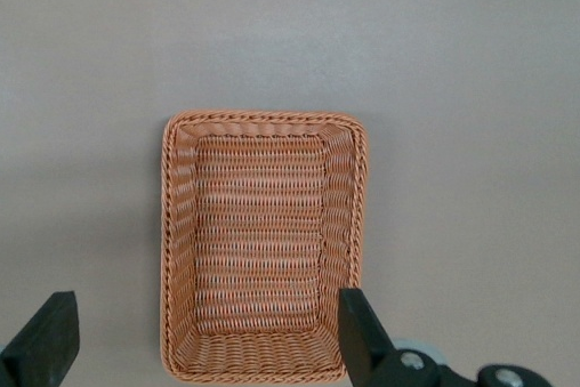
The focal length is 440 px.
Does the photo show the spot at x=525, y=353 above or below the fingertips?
Below
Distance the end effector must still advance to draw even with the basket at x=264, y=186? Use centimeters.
40.9
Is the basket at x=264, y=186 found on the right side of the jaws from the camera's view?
Yep
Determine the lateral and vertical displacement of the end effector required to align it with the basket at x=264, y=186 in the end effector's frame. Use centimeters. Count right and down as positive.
4.9, 5.3
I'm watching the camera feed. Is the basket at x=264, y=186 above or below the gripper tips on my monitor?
Above
